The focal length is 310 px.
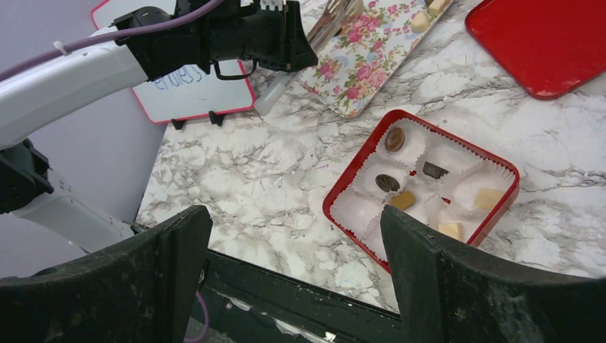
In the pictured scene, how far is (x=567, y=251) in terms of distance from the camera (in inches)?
12.98

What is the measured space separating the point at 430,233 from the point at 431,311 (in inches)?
0.99

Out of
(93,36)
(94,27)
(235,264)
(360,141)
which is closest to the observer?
(93,36)

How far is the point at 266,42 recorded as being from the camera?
0.445 metres

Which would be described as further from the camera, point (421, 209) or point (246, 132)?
point (246, 132)

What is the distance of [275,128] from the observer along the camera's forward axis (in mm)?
629

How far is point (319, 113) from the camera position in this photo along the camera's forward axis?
578mm

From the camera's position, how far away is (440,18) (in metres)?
0.495

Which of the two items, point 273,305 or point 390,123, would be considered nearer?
point 390,123

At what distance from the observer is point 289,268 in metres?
0.516

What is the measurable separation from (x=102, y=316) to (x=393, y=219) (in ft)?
0.332

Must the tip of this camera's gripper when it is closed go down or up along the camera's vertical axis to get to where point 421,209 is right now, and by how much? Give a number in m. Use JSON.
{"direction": "down", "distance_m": 0.029}

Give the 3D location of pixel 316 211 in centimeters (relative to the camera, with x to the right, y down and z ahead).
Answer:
(2.0, 6.3, 51.7)

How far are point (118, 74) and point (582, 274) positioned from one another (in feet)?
1.792

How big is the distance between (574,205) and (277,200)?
0.418 m

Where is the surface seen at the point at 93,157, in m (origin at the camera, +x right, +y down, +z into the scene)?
(-0.531, -0.041, 0.773)

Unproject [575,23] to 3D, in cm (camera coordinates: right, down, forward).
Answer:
(33.9, -18.8, 38.4)

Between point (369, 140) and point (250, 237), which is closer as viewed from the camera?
point (369, 140)

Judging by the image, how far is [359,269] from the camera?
0.450m

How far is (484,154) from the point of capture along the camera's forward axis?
1.215 ft

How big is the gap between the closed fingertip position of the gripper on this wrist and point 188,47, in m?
0.311

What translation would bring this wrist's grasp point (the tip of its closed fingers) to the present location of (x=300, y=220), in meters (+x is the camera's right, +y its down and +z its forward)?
(-0.002, 0.061, 0.381)

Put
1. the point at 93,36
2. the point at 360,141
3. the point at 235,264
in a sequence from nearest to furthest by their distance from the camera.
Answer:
1. the point at 93,36
2. the point at 360,141
3. the point at 235,264

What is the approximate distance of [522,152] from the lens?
0.379 m

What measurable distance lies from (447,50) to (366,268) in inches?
13.85

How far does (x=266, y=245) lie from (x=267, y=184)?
4.57 inches

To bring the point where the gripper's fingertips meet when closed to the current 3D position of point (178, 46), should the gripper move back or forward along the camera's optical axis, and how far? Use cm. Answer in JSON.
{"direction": "forward", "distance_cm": 21.6}
